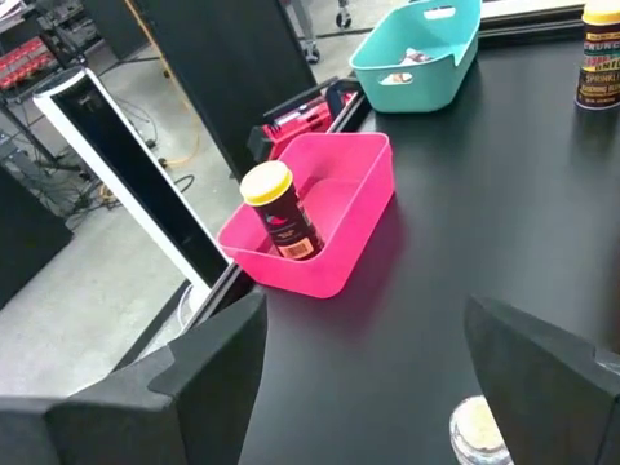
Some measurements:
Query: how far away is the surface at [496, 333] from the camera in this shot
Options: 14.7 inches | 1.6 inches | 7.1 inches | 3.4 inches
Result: 3.4 inches
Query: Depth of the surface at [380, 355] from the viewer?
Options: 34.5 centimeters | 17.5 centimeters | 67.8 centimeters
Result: 34.5 centimeters
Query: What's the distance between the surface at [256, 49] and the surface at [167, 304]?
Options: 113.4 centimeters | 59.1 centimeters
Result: 113.4 centimeters
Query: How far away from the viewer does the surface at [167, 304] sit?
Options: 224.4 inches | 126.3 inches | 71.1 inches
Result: 71.1 inches
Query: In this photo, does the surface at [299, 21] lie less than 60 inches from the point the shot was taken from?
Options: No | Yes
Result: No
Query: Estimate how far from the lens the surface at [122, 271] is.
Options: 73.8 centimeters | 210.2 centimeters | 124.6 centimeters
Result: 210.2 centimeters
